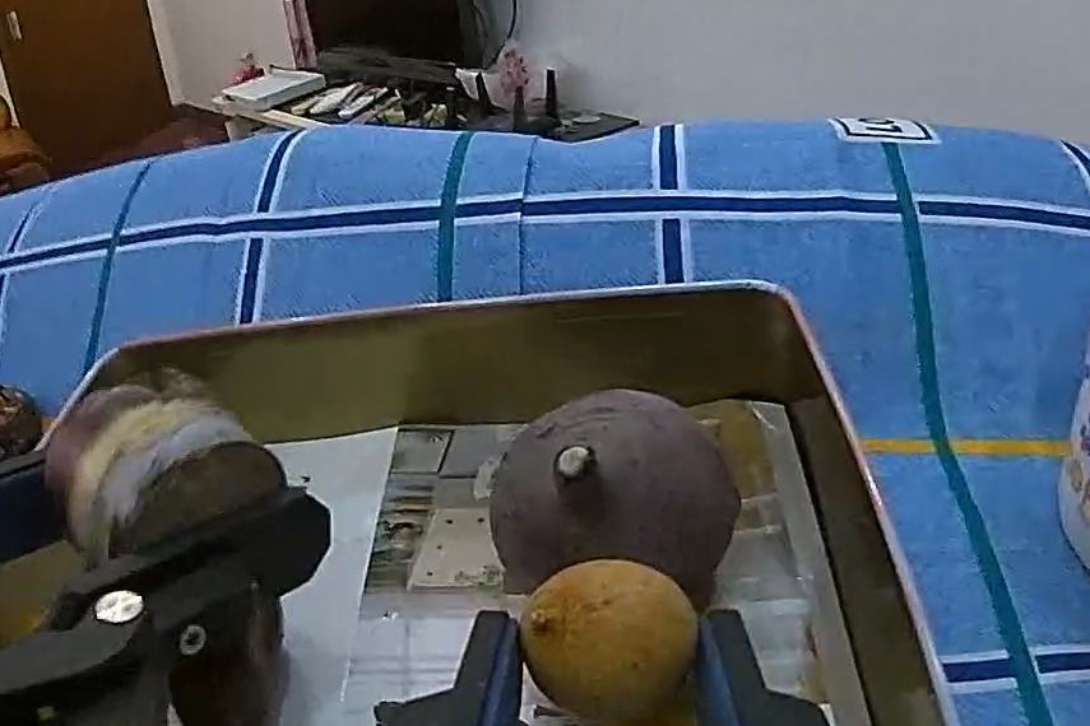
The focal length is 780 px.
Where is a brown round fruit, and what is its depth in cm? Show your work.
Position in the image: (607, 634)
Edges: (598, 559), (622, 721)
Apparent size = sqrt((622 - 598)^2 + (721 - 559)^2) = 164 px
Actual size ≈ 2.5 cm
Depth = focal length * actual size / apparent size = 780 * 2.5 / 164 = 11.9 cm
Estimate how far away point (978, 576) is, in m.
0.179
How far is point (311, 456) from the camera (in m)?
0.228
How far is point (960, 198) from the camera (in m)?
0.232
